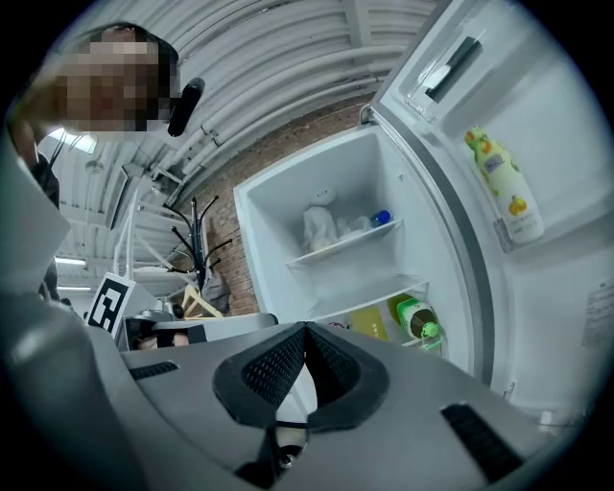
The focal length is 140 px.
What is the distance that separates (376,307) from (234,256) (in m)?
1.04

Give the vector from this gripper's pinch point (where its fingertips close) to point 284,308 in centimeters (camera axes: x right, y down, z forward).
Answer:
(-5.6, 11.7, 27.8)

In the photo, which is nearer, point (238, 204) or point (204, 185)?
point (238, 204)

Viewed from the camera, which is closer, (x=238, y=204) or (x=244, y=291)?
(x=238, y=204)

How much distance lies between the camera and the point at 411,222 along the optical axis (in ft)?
1.20

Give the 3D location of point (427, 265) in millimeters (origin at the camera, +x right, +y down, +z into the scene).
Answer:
(347, 51, 348)

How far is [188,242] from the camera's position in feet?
4.04

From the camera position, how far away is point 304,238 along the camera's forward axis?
2.325 feet

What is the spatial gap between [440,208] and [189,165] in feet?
6.19

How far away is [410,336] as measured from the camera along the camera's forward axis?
0.37m

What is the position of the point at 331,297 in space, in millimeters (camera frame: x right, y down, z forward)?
(125, 260, 720)

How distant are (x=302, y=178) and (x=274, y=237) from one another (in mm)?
219

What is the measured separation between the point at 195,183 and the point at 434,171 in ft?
6.93

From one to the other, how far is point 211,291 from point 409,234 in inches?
30.36

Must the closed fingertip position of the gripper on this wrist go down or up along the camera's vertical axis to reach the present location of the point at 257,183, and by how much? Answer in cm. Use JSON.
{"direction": "up", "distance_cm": 24.5}

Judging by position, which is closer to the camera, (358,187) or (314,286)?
(358,187)

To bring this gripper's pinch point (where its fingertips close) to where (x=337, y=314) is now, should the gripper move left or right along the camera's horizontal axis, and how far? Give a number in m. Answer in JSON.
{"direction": "right", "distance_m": 0.098}

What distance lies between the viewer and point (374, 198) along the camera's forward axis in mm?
570

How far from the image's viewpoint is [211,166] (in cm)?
136.2

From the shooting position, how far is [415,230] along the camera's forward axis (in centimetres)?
35.5

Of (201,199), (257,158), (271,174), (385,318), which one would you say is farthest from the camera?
(201,199)

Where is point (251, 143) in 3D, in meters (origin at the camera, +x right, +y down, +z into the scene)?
(-0.570, -1.075, 1.260)

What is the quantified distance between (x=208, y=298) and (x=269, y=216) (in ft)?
1.40

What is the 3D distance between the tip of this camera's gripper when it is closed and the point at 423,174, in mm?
348

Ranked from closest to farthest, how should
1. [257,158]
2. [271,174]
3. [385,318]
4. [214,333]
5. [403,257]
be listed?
[214,333]
[271,174]
[403,257]
[385,318]
[257,158]

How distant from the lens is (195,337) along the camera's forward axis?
0.09 meters

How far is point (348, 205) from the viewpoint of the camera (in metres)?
0.67
